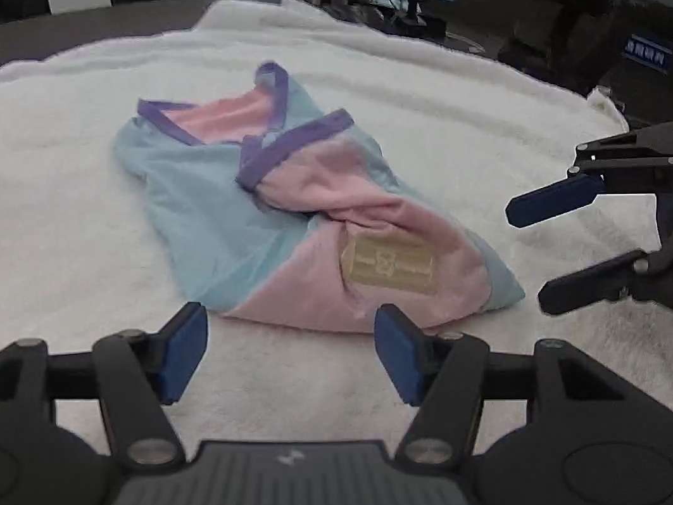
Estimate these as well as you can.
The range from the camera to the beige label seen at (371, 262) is 19.4 centimeters.
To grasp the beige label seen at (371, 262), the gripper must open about 2.1 centimeters.
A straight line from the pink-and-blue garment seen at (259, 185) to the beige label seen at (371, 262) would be 6.7 centimeters long.
